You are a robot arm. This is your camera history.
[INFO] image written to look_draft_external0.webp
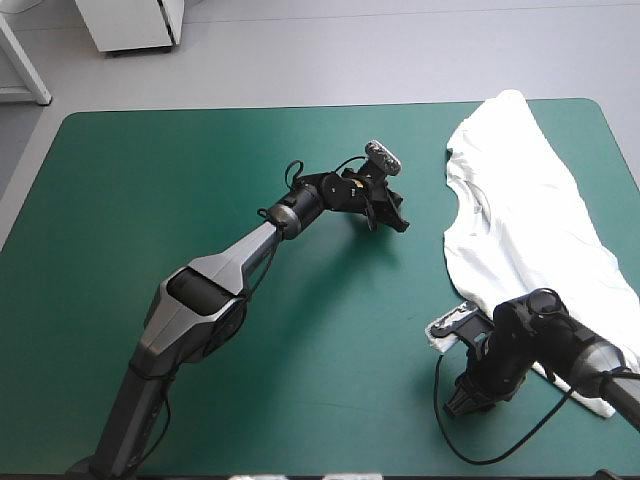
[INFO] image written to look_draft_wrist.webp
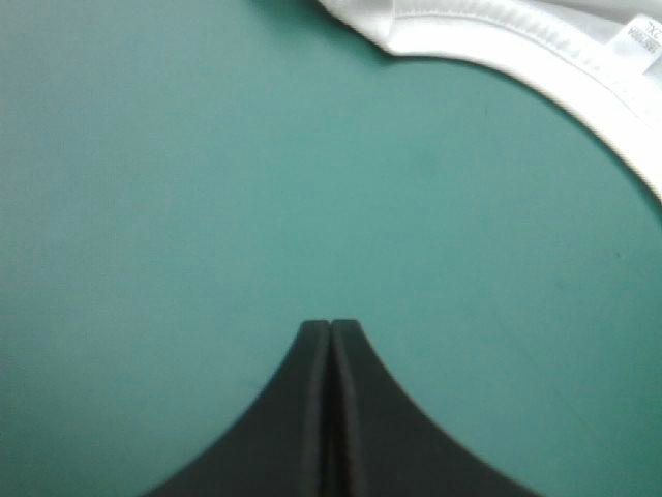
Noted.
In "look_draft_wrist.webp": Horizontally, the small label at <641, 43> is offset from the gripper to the right.
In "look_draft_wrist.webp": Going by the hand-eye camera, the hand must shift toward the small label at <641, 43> up.
